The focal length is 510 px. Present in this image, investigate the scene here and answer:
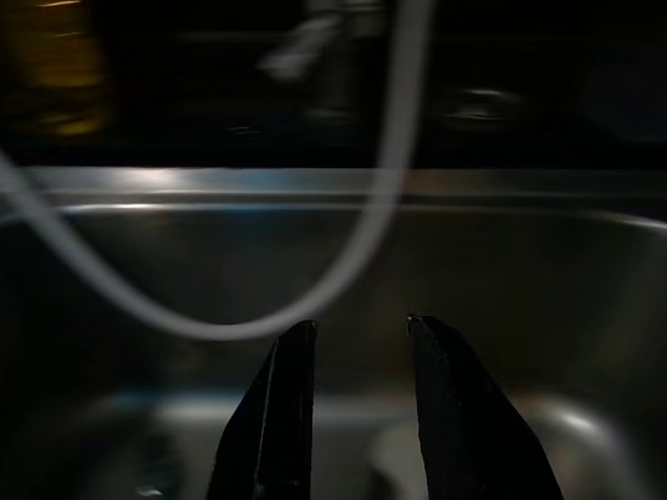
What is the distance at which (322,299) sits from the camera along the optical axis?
33.2 centimetres

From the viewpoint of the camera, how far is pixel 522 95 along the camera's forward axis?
14.84 inches

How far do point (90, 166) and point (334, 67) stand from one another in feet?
0.573

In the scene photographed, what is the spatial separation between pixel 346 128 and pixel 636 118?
200 mm

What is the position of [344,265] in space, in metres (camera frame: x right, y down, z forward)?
(0.007, 0.010, 0.331)

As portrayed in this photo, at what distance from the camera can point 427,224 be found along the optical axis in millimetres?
334

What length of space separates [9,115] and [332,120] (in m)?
0.229

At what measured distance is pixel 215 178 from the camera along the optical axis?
33.2cm

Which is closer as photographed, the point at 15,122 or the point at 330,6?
the point at 330,6

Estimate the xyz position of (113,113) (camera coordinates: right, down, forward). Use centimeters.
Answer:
(-15.9, -9.9, 35.9)

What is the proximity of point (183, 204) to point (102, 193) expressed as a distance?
5.4 centimetres

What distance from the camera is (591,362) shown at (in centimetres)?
36.7

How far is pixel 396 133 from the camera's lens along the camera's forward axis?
1.032 ft

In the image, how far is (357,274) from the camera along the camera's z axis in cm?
34.1

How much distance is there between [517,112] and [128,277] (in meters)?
0.299

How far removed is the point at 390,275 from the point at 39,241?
0.231 metres

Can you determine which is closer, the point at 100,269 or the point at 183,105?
the point at 100,269

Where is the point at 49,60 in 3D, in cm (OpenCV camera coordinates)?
(-19.0, -12.7, 33.0)

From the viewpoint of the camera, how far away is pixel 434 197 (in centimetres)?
33.4

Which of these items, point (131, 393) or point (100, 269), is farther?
point (131, 393)

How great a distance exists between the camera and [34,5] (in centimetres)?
31.5
